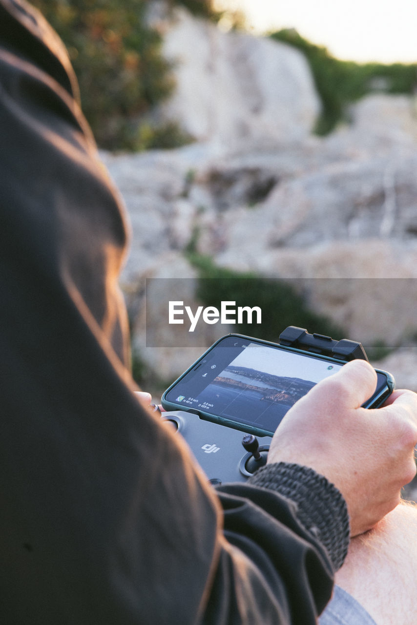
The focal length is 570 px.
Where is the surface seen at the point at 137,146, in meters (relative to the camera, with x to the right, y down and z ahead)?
(-1.22, -2.85, 9.86)

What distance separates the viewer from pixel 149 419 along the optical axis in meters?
0.51

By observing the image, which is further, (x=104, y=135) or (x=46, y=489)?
(x=104, y=135)

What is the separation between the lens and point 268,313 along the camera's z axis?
4.49 m

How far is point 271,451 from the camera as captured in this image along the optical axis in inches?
33.6

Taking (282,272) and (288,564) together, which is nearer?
(288,564)

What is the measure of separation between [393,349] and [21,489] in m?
4.04

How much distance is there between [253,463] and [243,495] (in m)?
0.31

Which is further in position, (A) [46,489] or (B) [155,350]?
(B) [155,350]

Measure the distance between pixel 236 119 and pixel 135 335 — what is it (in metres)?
11.3

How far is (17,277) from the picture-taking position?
1.52 ft

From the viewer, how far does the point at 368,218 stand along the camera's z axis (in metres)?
5.19

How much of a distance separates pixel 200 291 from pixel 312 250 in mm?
986

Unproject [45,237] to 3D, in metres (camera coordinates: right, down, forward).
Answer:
(-0.13, -0.06, 0.46)

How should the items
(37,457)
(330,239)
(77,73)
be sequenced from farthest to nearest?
1. (77,73)
2. (330,239)
3. (37,457)

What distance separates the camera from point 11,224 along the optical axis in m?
0.46

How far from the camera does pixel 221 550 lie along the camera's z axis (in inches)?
22.6

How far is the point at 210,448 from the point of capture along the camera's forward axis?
1.09 metres

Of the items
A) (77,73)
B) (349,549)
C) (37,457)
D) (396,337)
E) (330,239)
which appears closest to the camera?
(37,457)

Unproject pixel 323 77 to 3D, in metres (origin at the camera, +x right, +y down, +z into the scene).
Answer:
(3.45, -7.05, 17.22)

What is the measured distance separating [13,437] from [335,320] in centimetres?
408

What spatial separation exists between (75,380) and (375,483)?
584 millimetres

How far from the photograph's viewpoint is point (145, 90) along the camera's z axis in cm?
1132
